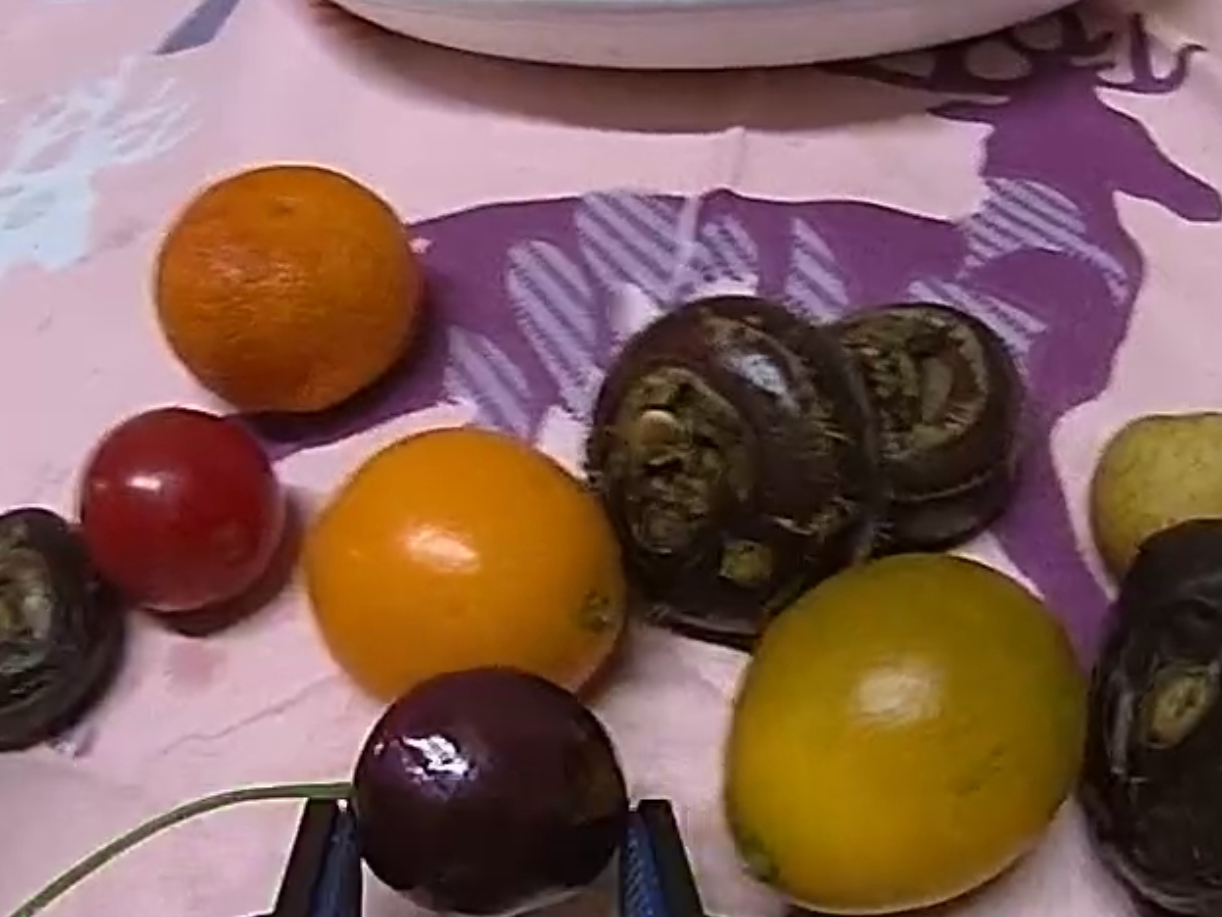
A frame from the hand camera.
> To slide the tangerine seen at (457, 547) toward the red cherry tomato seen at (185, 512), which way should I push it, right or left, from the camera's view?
Left
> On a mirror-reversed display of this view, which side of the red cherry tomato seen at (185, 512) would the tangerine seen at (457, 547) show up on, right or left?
Left
